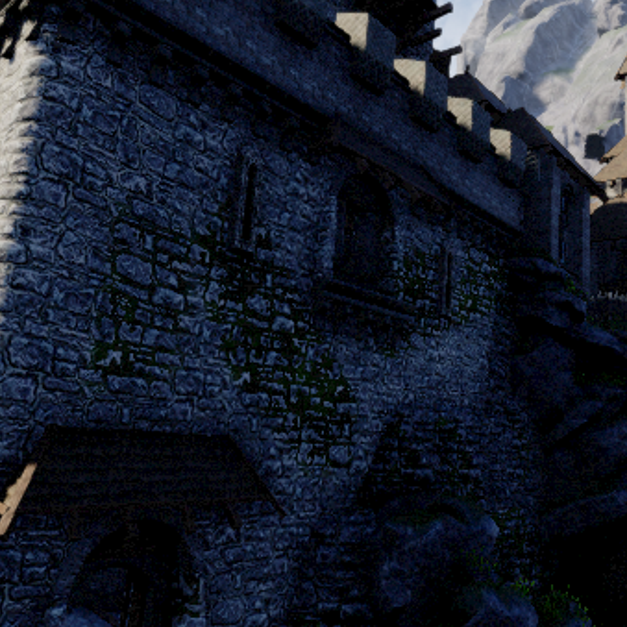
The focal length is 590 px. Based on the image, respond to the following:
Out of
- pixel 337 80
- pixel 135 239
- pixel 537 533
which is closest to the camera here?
pixel 135 239

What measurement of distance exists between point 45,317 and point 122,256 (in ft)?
6.65

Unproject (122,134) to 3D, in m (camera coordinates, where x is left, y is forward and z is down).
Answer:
(3.92, 11.69, -3.68)

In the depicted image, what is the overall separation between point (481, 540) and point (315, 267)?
28.4ft

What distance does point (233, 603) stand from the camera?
13.5 m

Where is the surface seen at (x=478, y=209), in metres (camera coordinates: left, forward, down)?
(-5.88, 22.12, -3.79)

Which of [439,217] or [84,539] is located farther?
[439,217]

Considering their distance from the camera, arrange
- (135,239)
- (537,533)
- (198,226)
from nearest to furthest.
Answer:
(135,239), (198,226), (537,533)

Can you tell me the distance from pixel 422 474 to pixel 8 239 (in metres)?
13.6

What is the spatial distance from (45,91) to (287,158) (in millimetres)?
6407

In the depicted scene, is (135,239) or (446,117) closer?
(135,239)

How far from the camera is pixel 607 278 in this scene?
36.5m

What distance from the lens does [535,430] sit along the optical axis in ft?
80.2

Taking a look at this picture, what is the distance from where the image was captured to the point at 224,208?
13659mm

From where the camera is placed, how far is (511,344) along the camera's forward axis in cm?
2432

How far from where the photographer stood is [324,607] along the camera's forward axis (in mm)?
14993

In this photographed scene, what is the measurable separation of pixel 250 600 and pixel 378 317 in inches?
328

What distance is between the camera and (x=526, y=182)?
24.9 meters

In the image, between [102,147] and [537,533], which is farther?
[537,533]

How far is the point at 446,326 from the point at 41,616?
1507cm

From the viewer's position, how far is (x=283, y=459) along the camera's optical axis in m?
14.8

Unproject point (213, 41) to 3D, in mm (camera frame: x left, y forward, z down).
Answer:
(2284, 13056, -6152)

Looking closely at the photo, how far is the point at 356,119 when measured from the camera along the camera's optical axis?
16886 mm
